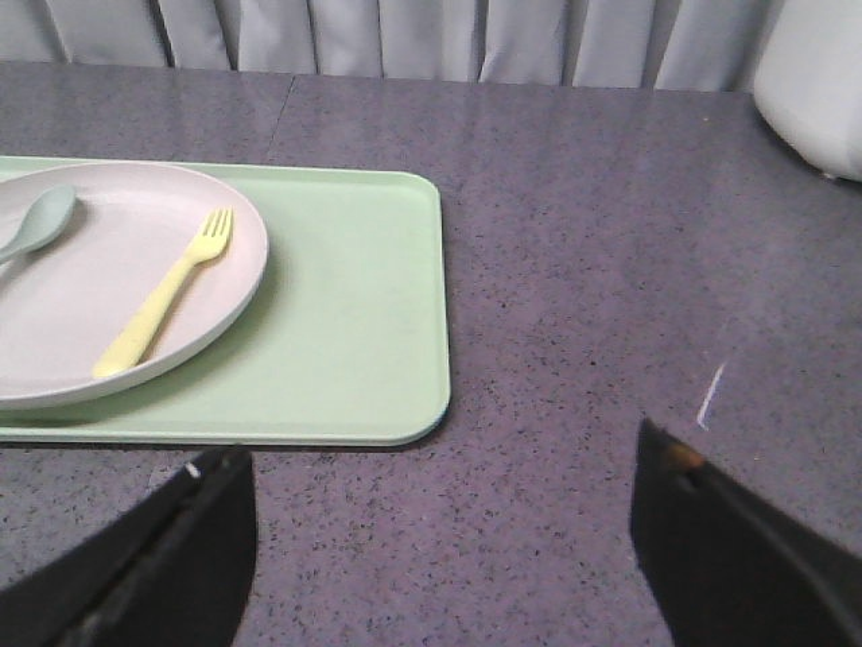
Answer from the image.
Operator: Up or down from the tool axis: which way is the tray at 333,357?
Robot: down
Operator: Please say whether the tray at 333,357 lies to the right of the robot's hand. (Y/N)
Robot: N
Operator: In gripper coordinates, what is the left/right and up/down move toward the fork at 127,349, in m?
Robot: 0.174 m left and 0.084 m down
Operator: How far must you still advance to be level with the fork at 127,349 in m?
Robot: 0.246 m
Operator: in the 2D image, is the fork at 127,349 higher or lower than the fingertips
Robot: higher
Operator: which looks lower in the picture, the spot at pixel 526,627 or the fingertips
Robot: the spot at pixel 526,627
